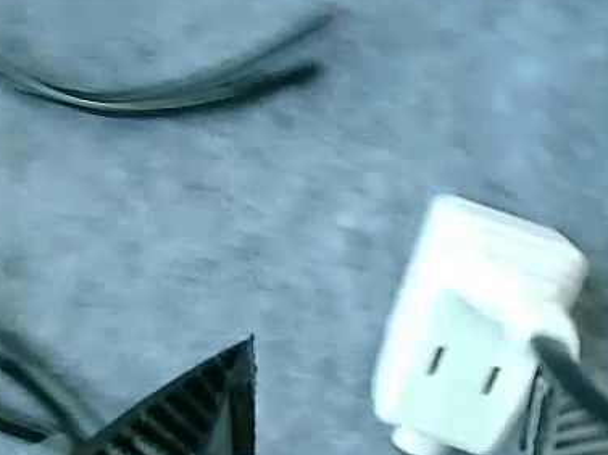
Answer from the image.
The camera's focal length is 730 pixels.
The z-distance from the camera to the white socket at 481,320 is 0.149 metres.
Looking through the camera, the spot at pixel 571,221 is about 0.157 metres away.
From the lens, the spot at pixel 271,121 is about 0.177 metres away.
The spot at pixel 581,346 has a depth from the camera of 0.160 metres.
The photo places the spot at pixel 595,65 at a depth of 0.151 metres.
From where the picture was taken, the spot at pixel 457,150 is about 0.163 metres away.
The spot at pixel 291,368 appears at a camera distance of 0.185 metres.
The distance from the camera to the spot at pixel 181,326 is 0.194 metres.
